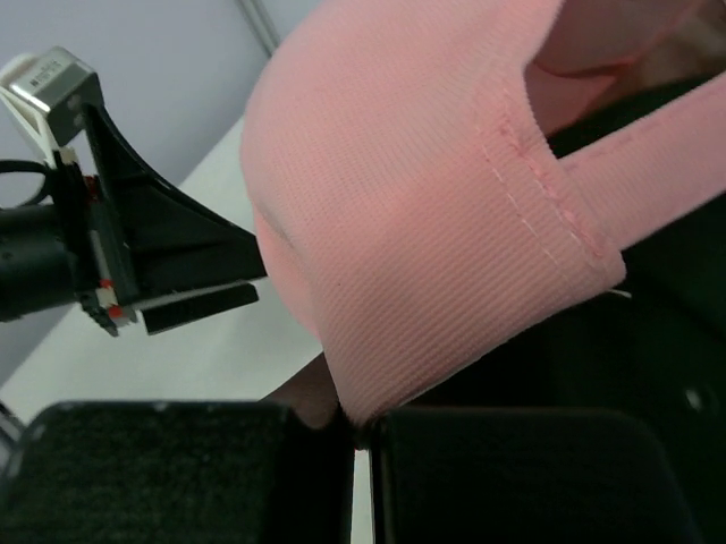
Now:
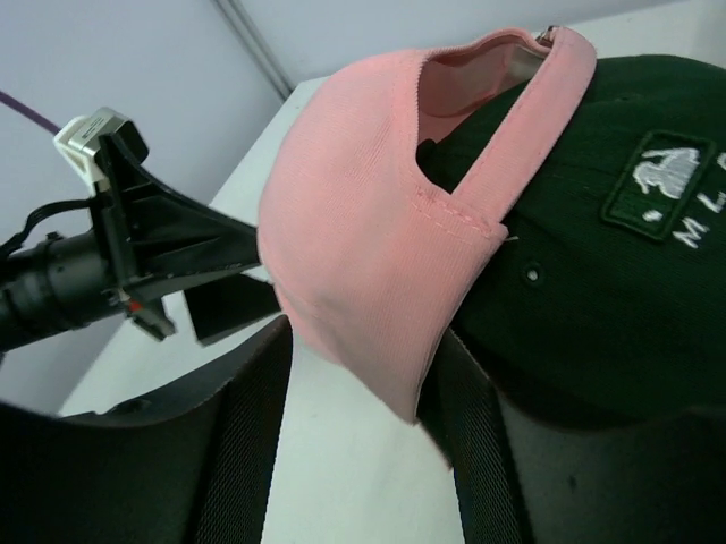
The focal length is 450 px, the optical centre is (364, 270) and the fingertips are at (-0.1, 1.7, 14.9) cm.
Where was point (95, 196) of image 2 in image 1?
[57, 169]
